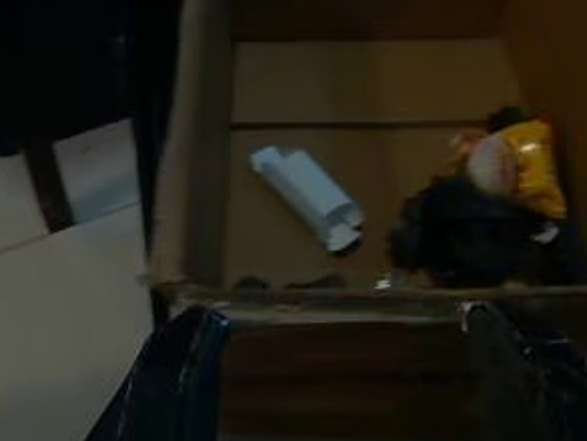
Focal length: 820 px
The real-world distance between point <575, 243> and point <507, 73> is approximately 24 centimeters.
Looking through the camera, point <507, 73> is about 79 centimeters away.
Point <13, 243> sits 113 centimeters from the camera.
